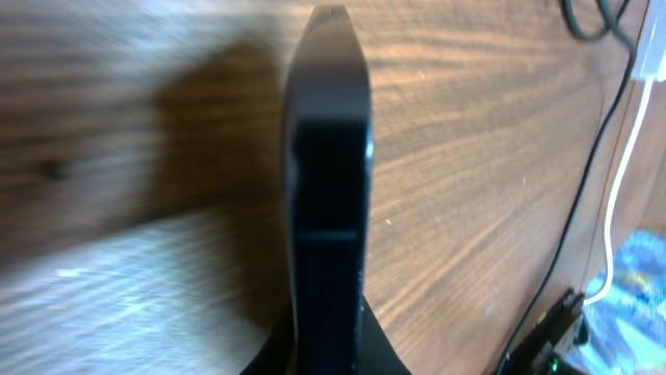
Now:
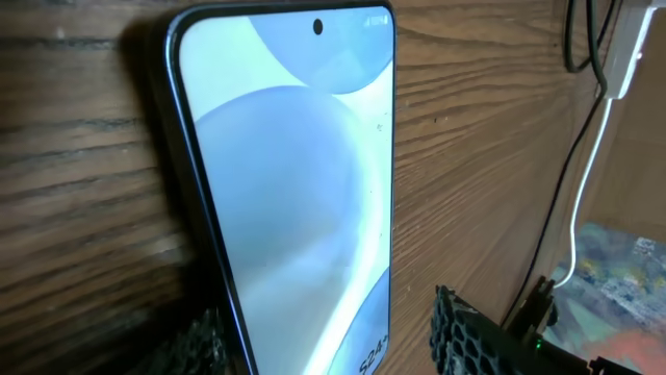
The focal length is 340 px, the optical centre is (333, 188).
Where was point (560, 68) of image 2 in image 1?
[561, 32]
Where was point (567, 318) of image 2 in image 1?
[616, 339]
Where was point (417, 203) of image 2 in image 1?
hidden
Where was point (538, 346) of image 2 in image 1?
[554, 369]
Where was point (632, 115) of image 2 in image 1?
out of view
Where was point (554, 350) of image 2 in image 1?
[575, 371]
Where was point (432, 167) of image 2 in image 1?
hidden
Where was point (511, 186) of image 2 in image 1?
[499, 171]
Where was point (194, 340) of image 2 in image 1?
on the gripper
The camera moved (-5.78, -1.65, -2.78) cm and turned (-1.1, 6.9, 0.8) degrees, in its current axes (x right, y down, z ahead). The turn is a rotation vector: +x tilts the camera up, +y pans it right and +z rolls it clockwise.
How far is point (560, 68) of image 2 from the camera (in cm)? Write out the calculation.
Same point in image 1: (561, 32)
Lens distortion: small
With the camera's turn undone = (561, 32) rotated by (1.1, -6.9, -0.8) degrees = (505, 32)
Disparity in x = 505 - 560 = -55 px
Pixels from centre = 505 - 333 = 172 px
Depth = (focal length * move right - pixels from centre * move ahead) / disparity = (340 * (-5.78) - 172 * (-2.78)) / (-55) = (-1965.2 - (-478.16)) / (-55) = -1487.04 / (-55) = 27.0 cm
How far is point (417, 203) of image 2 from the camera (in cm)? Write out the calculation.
Same point in image 1: hidden, so can't triangulate
Depth by eye: about 16.5 cm
